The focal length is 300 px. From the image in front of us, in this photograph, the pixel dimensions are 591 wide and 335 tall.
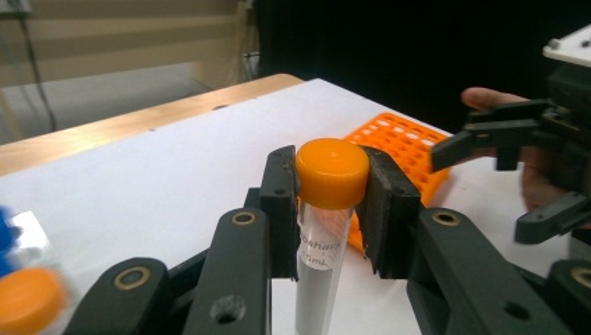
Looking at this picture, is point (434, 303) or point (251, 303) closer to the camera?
point (251, 303)

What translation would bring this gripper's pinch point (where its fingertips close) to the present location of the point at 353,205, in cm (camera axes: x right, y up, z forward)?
(0.9, -0.5, -1.5)

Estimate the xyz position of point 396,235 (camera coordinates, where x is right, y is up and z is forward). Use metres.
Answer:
(0.027, -0.018, 0.080)

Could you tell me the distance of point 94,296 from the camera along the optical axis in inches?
2.07

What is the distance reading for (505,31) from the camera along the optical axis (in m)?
0.86

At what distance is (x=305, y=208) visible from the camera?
0.331ft

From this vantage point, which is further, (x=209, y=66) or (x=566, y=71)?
(x=209, y=66)

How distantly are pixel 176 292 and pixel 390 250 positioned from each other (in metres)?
0.06

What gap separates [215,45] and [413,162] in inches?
66.29

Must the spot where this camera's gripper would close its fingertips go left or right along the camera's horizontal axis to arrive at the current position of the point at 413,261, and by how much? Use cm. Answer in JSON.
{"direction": "right", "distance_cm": 2.1}

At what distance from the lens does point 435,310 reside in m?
0.07

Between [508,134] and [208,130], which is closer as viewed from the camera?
[508,134]

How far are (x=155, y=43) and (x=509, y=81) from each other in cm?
153.6

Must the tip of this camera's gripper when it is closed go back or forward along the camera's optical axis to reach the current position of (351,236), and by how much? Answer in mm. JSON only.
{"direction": "forward", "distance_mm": 175}

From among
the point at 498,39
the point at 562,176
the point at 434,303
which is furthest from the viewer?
the point at 498,39

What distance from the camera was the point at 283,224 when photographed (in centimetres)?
8.0

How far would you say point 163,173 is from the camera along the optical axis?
1.174 ft

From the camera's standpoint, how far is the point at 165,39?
1.55 m

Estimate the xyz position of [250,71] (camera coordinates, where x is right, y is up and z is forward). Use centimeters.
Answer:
(-28.7, 60.9, 192.6)

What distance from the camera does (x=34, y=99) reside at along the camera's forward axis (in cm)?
128.1

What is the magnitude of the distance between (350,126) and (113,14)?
4.473 ft

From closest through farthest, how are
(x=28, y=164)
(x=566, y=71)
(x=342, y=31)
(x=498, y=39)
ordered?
(x=566, y=71), (x=28, y=164), (x=498, y=39), (x=342, y=31)

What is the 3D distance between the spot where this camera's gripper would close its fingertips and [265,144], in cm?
33.0

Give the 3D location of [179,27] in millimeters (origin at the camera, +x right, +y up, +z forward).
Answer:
(-604, 728, 1562)

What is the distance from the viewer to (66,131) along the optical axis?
43.4 cm

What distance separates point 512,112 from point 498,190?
0.678 feet

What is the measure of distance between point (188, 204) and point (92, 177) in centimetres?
11.7
